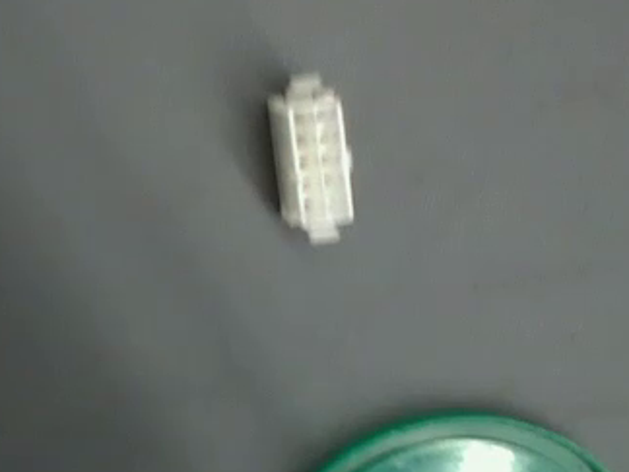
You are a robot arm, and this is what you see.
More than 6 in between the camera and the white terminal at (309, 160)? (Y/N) Y
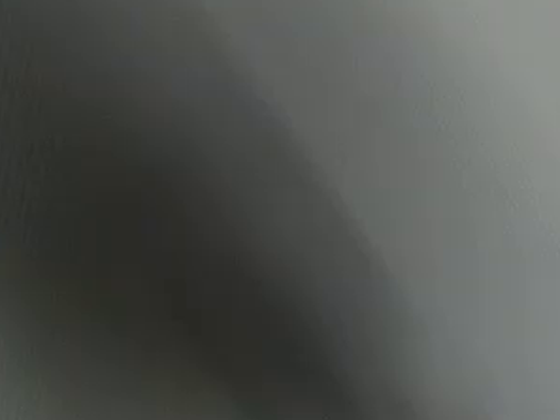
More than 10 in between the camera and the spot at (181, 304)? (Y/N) N
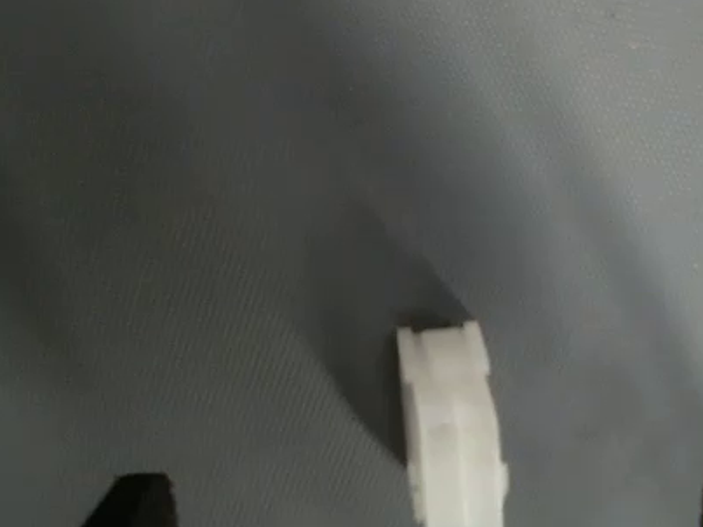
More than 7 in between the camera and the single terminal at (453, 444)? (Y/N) N
